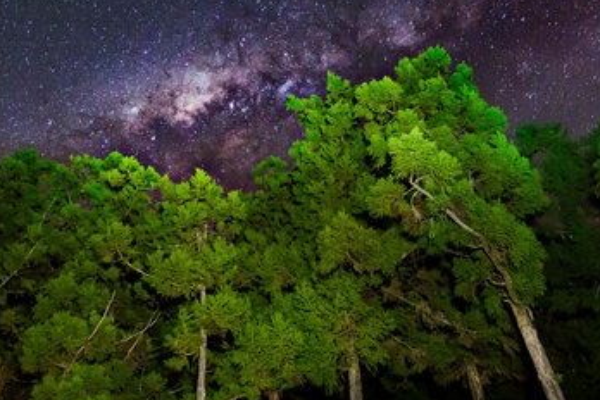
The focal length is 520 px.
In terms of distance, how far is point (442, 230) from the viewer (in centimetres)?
1062

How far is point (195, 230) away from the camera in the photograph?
16.5 m

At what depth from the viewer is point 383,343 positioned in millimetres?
14220

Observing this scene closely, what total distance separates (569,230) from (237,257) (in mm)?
9417

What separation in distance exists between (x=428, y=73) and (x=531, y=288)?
6057 millimetres

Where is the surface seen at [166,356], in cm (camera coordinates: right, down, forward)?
(-447, 512, 1759)

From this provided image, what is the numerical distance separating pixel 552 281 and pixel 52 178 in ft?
49.3

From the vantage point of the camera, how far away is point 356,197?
39.6 ft

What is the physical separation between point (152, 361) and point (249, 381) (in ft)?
15.0

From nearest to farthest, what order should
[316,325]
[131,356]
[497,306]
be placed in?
[497,306], [316,325], [131,356]

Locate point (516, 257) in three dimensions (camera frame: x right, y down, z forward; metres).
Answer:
(4.01, 1.03, 10.15)

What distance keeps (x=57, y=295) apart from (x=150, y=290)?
3554 mm

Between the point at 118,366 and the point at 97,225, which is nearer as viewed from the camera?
the point at 118,366

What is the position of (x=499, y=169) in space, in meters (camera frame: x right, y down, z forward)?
(4.11, -0.66, 11.06)

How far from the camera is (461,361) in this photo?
46.5 feet

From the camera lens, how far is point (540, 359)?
992 cm

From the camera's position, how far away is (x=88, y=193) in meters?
16.6

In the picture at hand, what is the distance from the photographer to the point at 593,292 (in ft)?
46.7

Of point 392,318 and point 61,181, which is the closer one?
point 392,318

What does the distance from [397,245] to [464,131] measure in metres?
3.14

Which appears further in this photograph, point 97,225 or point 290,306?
point 97,225

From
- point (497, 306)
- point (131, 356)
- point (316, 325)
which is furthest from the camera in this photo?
point (131, 356)

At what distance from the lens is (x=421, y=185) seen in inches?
405
